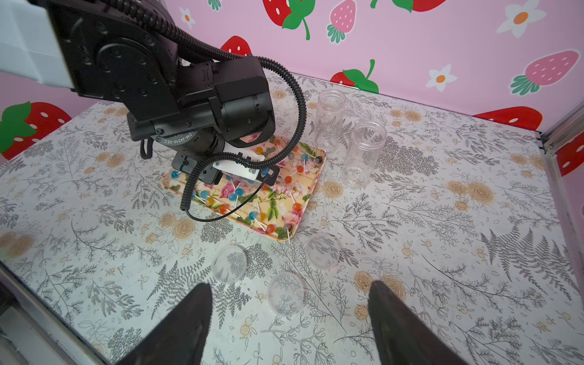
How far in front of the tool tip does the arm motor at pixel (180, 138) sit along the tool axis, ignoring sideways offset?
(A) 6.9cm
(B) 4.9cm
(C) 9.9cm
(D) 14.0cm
(D) 14.0cm
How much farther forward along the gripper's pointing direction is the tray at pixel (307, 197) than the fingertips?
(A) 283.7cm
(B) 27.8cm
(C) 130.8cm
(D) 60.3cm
(B) 27.8cm
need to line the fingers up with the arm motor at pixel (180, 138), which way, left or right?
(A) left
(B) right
(A) left
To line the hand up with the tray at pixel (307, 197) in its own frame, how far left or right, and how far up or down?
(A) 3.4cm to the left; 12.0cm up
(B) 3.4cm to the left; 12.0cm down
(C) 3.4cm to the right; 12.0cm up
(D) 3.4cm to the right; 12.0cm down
(D) 3.4cm to the right; 12.0cm down
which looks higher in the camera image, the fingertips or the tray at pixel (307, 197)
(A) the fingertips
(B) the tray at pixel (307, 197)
(B) the tray at pixel (307, 197)
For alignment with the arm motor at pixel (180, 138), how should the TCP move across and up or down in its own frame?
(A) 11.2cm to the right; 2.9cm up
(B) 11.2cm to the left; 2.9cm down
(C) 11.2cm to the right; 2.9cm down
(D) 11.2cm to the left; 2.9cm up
(D) 11.2cm to the left; 2.9cm up
